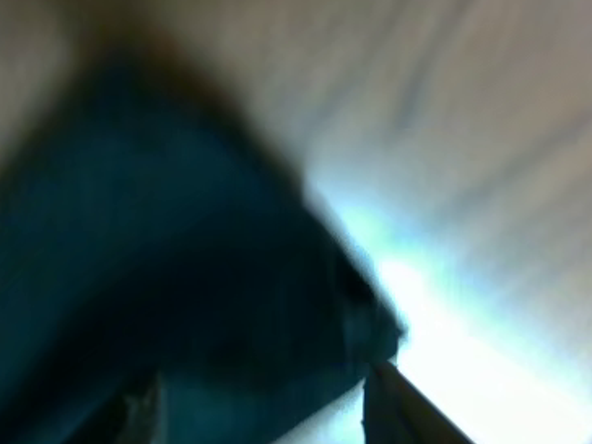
Along the viewing direction, how far away is point (96, 317)?
A: 0.691 m B: 0.178 m C: 0.279 m D: 0.440 m

B

Which is farther away in this picture, point (366, 350) or point (337, 148)?
A: point (366, 350) B: point (337, 148)

A

I'd like the distance from the camera to point (239, 41).
A: 0.154 m B: 0.075 m

A

Length of the straight line joining point (239, 41) and point (366, 350)?
A: 0.037 m B: 0.068 m C: 0.123 m D: 0.021 m

C

Tell me the distance from the viewpoint to point (449, 309).
A: 0.208 m B: 0.114 m

A

Tell me how far into the scene point (20, 332) sits, measured from the camera.
A: 0.119 m B: 0.174 m C: 0.254 m D: 0.371 m

B

